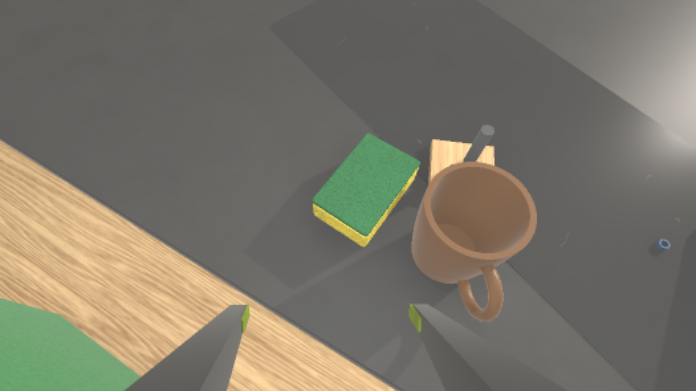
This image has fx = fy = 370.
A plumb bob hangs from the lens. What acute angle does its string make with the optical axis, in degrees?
28 degrees
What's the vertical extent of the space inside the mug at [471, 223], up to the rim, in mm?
96 mm
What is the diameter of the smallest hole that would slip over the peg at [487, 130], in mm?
13 mm
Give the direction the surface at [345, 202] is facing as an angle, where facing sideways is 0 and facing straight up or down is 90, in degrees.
90 degrees
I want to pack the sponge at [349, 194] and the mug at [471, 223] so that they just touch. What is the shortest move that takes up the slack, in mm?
29 mm
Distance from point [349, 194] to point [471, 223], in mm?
123 mm
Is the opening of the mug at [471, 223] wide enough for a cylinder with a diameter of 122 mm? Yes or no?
no
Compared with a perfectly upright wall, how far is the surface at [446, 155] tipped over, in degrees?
90 degrees
